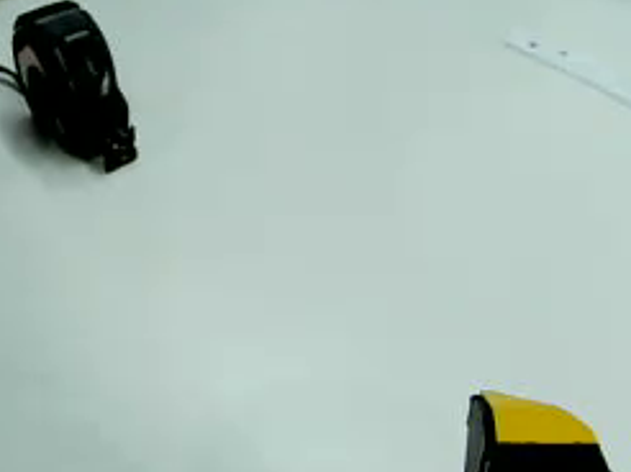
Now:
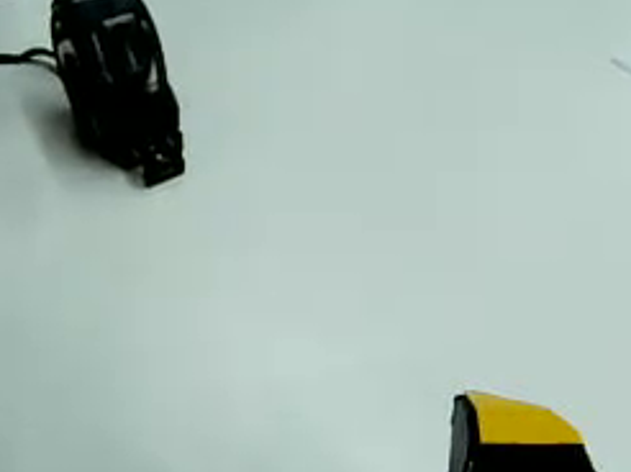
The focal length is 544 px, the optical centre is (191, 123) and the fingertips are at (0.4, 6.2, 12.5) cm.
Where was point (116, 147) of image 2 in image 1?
[78, 143]
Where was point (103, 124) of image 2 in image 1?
[66, 124]
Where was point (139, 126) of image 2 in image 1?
[98, 126]
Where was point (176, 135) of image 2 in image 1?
[127, 129]
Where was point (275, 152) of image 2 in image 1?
[214, 142]
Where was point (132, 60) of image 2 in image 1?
[91, 68]
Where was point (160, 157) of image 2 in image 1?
[116, 146]
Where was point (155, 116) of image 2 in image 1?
[111, 116]
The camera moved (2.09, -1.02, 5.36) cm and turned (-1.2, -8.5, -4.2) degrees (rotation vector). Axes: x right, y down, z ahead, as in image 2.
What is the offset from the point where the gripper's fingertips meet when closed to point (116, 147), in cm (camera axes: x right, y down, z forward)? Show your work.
Same point in image 1: (78, 143)
Lens distortion: small
Without the rotation = (78, 143) rotated by (1.2, 8.5, 4.2) degrees = (160, 126)
Parallax in x = 160 - 116 = 44 px
Pixels from centre = 160 - 191 = -31 px
Depth = (focal length * move right - pixels from centre * move ahead) / parallax = (544 * 2.09 - (-31) * 5.36) / 44 = (1136.96 - (-166.16)) / 44 = 1303.12 / 44 = 29.6 cm
Right of the camera = (x - centre x) * depth / focal length = (116 - 191) * 29.6 / 544 = -4.1 cm
Down from the camera = (y - centre y) * depth / focal length = (147 - 123) * 29.6 / 544 = 1.3 cm
Offset = (right, down, depth) - fingertips = (-4.1, 1.3, 29.6) - (0.4, 6.2, 12.5) = (-4.5, -4.9, 17.1) cm
Would closing now pinch that exact spot? no
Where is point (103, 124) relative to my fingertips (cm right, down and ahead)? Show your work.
Same point in image 1: (66, 124)
Lens distortion: small
Without the rotation = (66, 124) rotated by (1.2, 8.5, 4.2) degrees = (149, 107)
Parallax in x = 149 - 103 = 46 px
Pixels from centre = 149 - 191 = -42 px
Depth = (focal length * move right - pixels from centre * move ahead) / parallax = (544 * 2.09 - (-42) * 5.36) / 46 = (1136.96 - (-225.12)) / 46 = 1362.08 / 46 = 29.6 cm
Right of the camera = (x - centre x) * depth / focal length = (103 - 191) * 29.6 / 544 = -4.8 cm
Down from the camera = (y - centre y) * depth / focal length = (124 - 123) * 29.6 / 544 = 0.1 cm
Offset = (right, down, depth) - fingertips = (-4.8, 0.1, 29.6) - (0.4, 6.2, 12.5) = (-5.2, -6.1, 17.1) cm
Would closing now pinch that exact spot? no
